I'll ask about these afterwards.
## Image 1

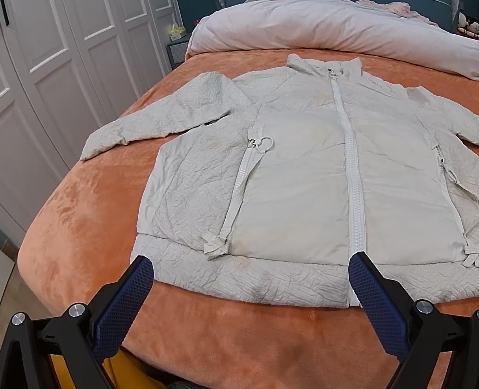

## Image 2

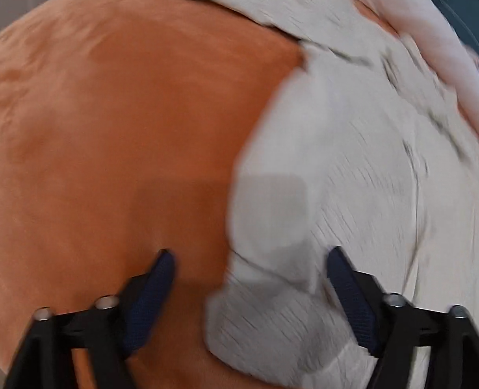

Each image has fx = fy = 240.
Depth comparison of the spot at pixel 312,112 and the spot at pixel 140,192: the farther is the spot at pixel 312,112.
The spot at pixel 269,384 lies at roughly 92 mm from the camera.
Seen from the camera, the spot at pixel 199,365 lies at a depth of 87 mm.
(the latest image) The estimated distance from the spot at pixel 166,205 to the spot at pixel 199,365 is 75 mm.
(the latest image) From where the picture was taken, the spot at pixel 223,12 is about 191 mm away.
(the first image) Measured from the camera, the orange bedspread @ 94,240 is 334 mm away.
